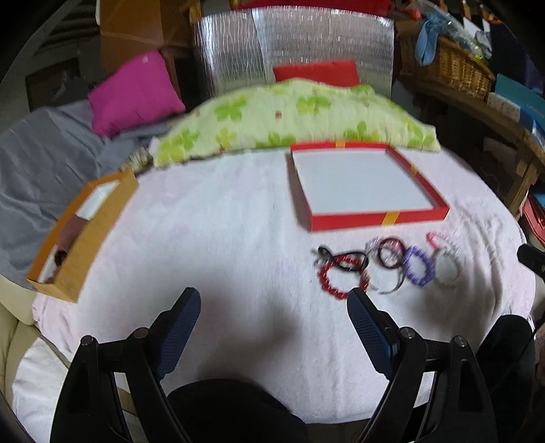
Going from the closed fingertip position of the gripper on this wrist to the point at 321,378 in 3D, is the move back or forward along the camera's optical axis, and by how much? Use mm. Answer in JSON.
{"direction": "forward", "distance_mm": 38}

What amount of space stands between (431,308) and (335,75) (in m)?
1.032

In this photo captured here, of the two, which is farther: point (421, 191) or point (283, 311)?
point (421, 191)

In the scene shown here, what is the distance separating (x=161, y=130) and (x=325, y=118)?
0.561m

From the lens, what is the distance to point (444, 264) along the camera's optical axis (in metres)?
0.229

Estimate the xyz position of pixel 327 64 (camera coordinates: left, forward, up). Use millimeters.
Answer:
(-269, 743, 828)

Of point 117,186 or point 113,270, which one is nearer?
point 113,270

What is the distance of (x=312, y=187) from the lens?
0.372 m

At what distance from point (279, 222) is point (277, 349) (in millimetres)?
187

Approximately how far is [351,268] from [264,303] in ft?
0.382

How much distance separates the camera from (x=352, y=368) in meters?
0.171

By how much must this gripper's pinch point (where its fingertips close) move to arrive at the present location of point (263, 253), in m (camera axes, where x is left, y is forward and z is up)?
(0.012, 0.151, 0.009)

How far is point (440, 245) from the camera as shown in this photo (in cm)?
25.2

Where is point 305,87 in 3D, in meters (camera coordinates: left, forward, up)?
(-0.116, 0.589, 0.510)

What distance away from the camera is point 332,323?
208mm

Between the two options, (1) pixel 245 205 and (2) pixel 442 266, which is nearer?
(2) pixel 442 266

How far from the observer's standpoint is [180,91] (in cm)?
74.8

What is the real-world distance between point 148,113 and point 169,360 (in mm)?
842

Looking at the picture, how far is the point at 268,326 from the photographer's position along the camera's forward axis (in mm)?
213

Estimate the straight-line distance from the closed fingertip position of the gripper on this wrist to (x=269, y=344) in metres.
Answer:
0.107

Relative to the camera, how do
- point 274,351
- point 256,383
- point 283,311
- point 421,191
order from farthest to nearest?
point 421,191
point 283,311
point 274,351
point 256,383

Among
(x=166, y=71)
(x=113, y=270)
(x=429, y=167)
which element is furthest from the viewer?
(x=166, y=71)

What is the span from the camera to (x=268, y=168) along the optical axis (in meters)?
0.441

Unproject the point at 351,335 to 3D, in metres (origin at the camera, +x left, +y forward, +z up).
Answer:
(-0.086, 0.196, -0.110)

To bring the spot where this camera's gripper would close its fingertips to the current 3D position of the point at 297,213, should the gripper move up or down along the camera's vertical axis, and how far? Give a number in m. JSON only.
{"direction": "up", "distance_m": 0.067}

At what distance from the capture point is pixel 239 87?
0.890 m

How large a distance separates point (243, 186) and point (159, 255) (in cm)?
20.3
